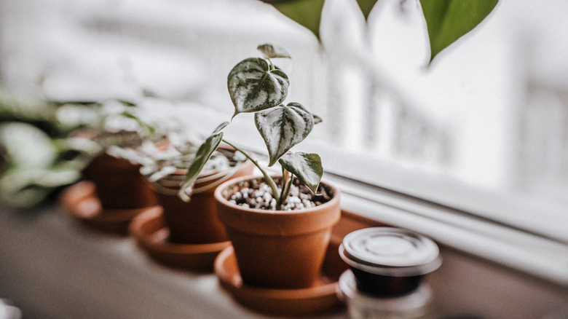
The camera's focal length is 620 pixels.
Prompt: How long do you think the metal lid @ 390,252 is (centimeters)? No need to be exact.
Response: 7 centimeters

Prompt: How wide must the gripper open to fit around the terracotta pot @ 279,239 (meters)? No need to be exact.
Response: 0.08 meters

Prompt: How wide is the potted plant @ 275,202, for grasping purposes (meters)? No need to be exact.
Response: 0.10 meters

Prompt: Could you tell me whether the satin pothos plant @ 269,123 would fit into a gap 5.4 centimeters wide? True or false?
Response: False

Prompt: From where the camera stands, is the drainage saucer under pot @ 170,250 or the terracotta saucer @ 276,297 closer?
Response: The terracotta saucer

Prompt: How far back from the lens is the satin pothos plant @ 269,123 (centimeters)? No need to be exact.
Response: 36 centimeters

